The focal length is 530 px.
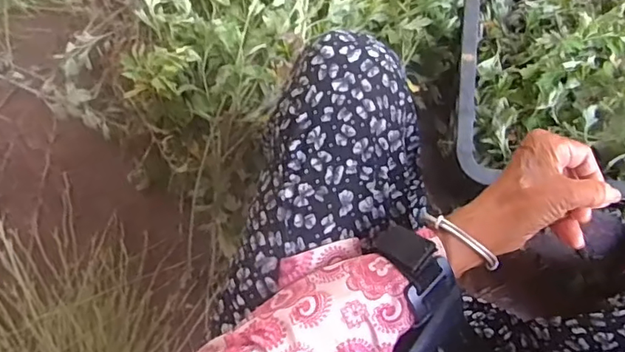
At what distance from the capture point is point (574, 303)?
0.750m

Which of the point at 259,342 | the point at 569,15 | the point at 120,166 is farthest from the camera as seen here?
the point at 120,166

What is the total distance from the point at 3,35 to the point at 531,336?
2.937 ft

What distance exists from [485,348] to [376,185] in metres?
0.170

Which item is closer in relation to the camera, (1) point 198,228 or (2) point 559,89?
(2) point 559,89

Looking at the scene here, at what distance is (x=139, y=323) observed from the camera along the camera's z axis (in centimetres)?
76.8

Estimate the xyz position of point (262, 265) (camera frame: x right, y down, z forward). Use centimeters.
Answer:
(-3.0, 5.7, 36.0)

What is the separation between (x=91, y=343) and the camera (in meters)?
0.744

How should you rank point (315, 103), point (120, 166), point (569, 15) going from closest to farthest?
1. point (315, 103)
2. point (569, 15)
3. point (120, 166)

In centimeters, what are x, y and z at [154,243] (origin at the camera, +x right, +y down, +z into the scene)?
(-22.1, 9.3, 80.7)

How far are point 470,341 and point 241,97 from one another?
0.375 m

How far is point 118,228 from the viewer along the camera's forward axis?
81.7cm

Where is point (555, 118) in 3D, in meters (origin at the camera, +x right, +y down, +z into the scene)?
(0.316, -0.073, 0.642)

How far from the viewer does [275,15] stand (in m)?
0.653

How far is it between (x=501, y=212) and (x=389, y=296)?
3.48 inches

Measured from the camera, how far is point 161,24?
665 millimetres

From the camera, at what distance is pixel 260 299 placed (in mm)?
357

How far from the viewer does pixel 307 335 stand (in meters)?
0.313

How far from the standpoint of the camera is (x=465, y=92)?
53.8cm

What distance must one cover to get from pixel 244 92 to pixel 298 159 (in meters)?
0.305

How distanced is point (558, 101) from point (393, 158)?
0.382 meters

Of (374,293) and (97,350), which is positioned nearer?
(374,293)

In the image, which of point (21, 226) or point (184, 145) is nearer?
point (184, 145)
